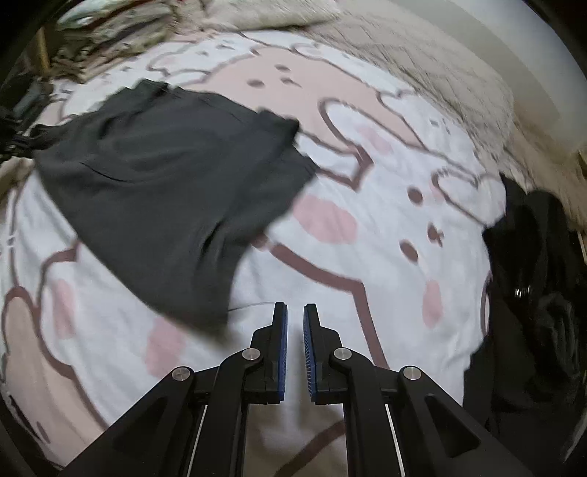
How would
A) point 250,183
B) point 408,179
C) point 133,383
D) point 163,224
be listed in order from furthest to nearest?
point 408,179
point 250,183
point 163,224
point 133,383

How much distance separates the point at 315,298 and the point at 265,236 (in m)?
0.060

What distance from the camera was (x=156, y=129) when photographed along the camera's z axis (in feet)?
0.621

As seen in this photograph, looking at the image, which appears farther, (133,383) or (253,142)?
(253,142)

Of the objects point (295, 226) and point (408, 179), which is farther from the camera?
point (408, 179)

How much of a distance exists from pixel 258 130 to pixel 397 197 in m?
0.164

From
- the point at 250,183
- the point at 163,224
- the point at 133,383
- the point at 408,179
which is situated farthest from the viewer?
the point at 408,179

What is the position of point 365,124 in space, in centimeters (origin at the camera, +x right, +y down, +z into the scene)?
(9.7, -17.6, 26.7)

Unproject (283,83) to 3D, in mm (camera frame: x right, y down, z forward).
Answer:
(-17, -253, 271)

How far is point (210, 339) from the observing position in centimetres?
13.6

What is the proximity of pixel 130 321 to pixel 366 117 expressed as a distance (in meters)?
0.362

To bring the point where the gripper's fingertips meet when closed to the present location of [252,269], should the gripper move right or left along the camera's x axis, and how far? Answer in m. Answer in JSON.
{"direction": "left", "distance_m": 0.032}

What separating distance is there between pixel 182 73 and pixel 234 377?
1.368 feet

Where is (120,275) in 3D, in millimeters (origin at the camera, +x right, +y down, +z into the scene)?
(-132, 18, 134)

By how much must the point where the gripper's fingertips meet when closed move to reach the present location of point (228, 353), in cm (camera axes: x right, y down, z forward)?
(-4.5, 3.0, 0.6)

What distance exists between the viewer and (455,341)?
17.2cm

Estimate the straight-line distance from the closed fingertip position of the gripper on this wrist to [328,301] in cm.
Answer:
4.2

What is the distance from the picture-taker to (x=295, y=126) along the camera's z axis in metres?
0.202

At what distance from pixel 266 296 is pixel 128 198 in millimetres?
148

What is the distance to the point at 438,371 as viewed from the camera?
0.515ft

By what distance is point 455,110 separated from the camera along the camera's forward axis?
0.384m

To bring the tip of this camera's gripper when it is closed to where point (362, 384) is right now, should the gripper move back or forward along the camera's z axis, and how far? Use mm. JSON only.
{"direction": "back", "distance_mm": 70}

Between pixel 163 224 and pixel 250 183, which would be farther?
pixel 250 183

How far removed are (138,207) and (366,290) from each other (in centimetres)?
20.2

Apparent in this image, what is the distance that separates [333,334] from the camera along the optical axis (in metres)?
0.092

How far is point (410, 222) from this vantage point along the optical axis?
0.215 metres

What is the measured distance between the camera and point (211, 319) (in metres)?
0.141
